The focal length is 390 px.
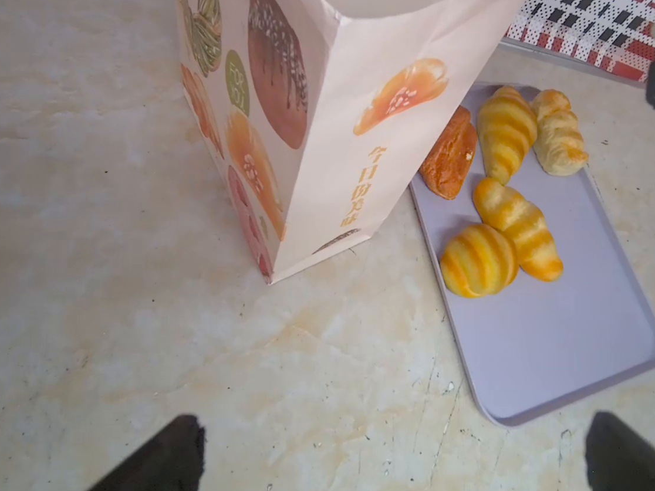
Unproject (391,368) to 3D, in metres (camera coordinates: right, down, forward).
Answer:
(0.060, 0.102, 0.361)

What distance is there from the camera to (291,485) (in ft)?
1.045

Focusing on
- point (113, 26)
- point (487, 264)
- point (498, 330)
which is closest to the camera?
point (487, 264)

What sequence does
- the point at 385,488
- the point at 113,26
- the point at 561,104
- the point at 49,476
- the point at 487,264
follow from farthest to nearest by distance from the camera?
the point at 561,104
the point at 113,26
the point at 487,264
the point at 385,488
the point at 49,476

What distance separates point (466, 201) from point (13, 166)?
41.9 centimetres

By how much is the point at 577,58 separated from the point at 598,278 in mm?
418

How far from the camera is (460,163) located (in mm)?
428

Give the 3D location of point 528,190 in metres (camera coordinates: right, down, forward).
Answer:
(0.256, -0.064, 0.464)

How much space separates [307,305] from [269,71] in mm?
216

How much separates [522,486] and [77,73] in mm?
540

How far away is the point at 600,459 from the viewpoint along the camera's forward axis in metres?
0.081

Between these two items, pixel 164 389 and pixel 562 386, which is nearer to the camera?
pixel 164 389

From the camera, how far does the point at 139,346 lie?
1.097ft

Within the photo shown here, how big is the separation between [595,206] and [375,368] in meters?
0.364

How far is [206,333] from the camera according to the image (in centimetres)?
34.5

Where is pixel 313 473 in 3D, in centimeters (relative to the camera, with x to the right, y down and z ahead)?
(-0.7, 16.1, 32.3)

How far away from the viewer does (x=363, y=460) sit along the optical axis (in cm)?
33.1

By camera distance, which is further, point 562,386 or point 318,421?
point 562,386

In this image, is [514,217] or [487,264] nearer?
[487,264]

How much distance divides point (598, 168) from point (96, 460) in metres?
0.624

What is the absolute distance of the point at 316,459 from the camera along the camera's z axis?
32.7cm

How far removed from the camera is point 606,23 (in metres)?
0.578

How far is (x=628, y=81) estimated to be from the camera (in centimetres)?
61.4
